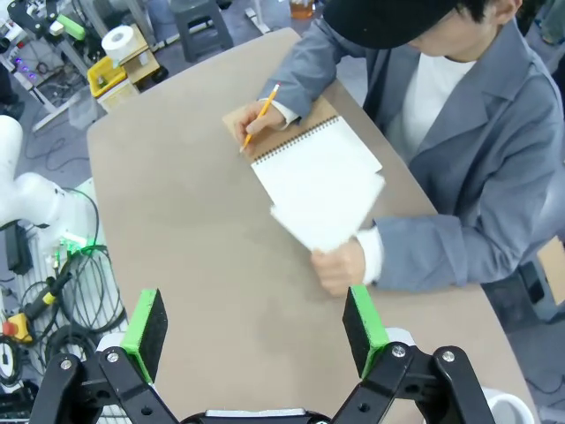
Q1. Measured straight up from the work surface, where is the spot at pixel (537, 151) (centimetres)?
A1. 19.6 cm

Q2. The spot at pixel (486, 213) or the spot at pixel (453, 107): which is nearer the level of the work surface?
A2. the spot at pixel (486, 213)

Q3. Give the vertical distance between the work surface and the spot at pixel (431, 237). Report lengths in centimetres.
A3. 5.8 cm

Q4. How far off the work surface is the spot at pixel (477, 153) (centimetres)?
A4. 11.5 cm

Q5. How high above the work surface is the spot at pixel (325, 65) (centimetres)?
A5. 6.1 cm

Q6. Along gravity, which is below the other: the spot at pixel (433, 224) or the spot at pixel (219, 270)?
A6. the spot at pixel (219, 270)

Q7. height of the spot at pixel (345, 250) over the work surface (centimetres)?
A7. 6.7 cm

